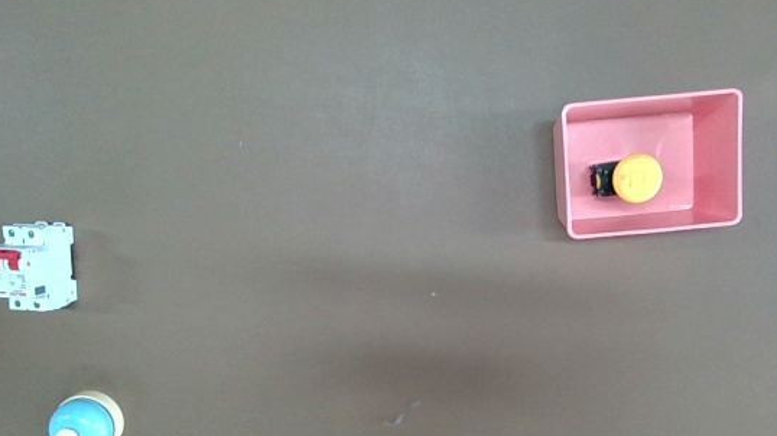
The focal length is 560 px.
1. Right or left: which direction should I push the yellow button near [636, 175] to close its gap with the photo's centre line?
left
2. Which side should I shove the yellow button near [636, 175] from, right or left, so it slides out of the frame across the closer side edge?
left
